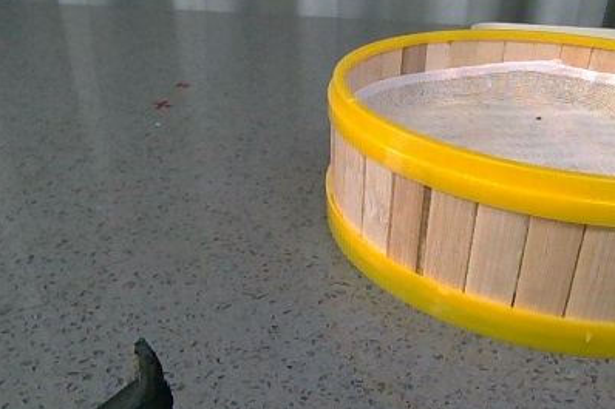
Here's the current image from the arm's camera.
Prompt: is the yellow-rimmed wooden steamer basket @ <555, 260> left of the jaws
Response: no

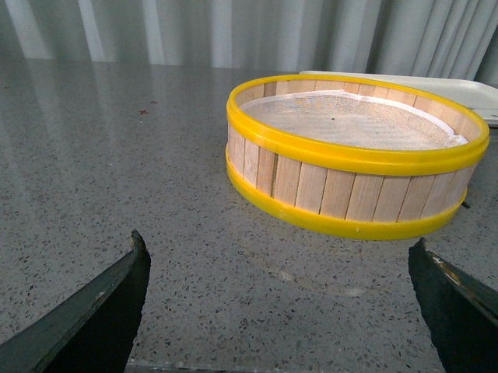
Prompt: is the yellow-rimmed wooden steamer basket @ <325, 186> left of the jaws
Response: no

